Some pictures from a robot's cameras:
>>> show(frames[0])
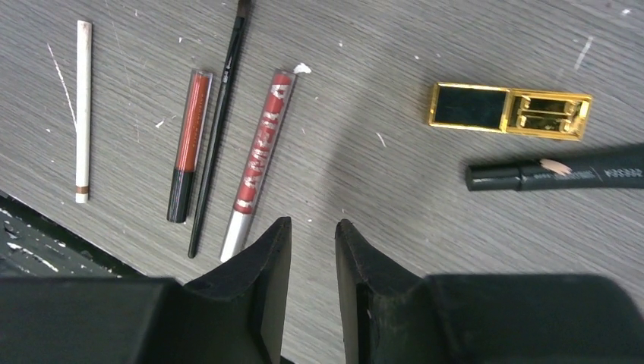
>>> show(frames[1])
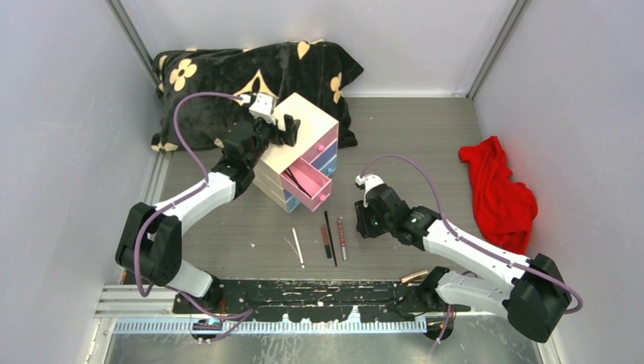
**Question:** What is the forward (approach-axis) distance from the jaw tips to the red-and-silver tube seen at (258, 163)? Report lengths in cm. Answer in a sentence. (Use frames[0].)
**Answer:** The remaining forward travel before the fingers are even with the red-and-silver tube seen at (258, 163) is 6.2 cm.

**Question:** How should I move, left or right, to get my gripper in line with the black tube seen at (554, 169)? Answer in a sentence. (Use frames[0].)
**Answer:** Relative to my fingers, the black tube seen at (554, 169) is on my right.

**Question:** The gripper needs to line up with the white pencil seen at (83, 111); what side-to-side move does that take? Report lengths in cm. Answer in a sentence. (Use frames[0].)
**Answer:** Compared with the fingertips, the white pencil seen at (83, 111) sits off to the side by 16.2 cm to the left.

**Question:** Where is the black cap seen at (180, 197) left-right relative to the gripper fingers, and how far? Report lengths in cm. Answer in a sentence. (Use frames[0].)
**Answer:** Taken left-right from the claw, the black cap seen at (180, 197) is located 9.1 cm to the left.

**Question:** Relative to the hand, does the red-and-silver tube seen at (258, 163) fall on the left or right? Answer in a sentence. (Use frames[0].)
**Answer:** The side of the gripper that the red-and-silver tube seen at (258, 163) is on is the left.

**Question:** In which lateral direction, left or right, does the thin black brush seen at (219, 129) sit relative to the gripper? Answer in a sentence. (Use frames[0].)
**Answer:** To center on the thin black brush seen at (219, 129), the arm must translate left.

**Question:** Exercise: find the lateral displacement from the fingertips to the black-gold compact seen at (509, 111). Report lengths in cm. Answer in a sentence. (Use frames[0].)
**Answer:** The sideways correction needed to align the end effector with the black-gold compact seen at (509, 111) is 10.1 cm to the right.

